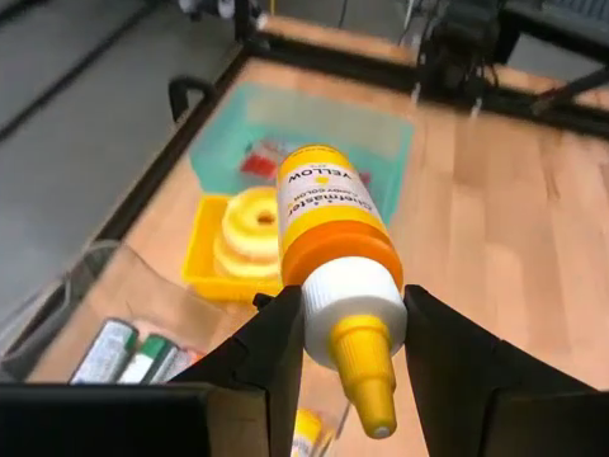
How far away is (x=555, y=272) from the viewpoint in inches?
20.23

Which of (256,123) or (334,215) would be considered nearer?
(334,215)

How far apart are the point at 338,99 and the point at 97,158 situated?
1.481m

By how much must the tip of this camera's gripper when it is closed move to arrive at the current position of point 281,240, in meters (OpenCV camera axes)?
(-0.019, -0.016, 0.020)

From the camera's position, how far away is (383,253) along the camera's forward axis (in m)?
0.112

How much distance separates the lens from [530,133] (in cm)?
70.0

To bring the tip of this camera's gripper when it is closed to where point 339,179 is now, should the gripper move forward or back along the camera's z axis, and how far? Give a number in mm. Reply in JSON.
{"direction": "forward", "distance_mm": 32}

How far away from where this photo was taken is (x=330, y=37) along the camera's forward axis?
0.832 m

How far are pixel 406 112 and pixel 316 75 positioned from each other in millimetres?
179

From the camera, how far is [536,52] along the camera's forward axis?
2.979 feet

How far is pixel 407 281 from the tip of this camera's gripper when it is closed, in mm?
396

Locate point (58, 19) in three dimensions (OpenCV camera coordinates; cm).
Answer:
(-152.7, -129.9, 257.2)

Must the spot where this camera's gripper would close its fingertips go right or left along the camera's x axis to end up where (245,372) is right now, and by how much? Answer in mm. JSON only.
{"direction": "left", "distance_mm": 21}

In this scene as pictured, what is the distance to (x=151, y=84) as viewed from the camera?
87.51 inches

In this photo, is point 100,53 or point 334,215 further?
point 100,53

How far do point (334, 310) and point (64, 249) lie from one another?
1664 millimetres

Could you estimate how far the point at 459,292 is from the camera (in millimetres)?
483

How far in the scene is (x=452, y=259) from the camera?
512 mm

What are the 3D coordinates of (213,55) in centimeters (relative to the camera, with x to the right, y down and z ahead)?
(-53.9, -103.1, 245.7)

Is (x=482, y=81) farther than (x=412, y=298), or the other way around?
(x=482, y=81)

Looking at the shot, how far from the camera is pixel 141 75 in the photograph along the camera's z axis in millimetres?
2268

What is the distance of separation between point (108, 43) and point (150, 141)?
98.4 cm

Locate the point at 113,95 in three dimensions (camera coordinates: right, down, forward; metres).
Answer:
(-0.982, -0.683, 2.128)

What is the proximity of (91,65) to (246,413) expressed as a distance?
2693 mm

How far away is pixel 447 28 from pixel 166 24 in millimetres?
2511

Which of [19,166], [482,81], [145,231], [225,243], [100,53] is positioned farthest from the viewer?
[100,53]

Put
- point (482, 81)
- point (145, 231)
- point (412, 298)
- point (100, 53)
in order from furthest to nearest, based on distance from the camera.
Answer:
point (100, 53) → point (482, 81) → point (145, 231) → point (412, 298)
